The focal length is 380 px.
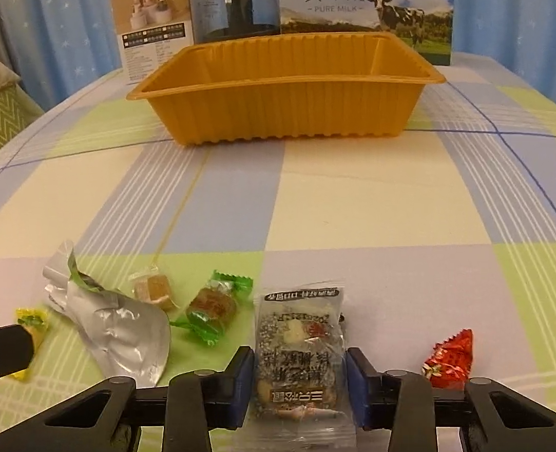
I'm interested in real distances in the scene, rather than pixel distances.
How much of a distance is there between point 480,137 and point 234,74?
306 mm

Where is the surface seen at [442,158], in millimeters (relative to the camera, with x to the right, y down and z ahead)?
(141, -61, 309)

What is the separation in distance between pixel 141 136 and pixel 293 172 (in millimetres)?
199

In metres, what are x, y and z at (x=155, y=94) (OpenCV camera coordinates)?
(-0.103, -0.111, 0.298)

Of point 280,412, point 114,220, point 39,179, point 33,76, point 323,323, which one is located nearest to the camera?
point 280,412

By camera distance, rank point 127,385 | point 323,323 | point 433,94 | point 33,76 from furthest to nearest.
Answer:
point 33,76, point 433,94, point 323,323, point 127,385

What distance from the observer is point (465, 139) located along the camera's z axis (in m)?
0.339

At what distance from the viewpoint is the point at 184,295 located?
21.4 cm

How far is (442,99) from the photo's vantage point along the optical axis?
418mm

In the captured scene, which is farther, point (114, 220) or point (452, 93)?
point (452, 93)

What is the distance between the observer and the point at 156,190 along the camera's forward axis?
308 millimetres

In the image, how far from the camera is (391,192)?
0.901 ft

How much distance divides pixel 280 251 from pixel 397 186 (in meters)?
0.110

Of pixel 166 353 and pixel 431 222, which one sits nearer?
pixel 166 353

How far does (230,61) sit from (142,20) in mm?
222

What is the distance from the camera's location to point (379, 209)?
0.260 meters

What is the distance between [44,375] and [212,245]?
5.25 inches

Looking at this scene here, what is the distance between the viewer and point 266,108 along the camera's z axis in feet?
1.053

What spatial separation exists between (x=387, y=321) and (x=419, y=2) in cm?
53.3

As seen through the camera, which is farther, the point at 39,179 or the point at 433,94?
the point at 433,94

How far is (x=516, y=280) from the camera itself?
195mm

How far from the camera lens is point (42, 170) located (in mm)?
381

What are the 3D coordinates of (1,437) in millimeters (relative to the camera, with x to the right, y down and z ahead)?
(-55, 39, 52)
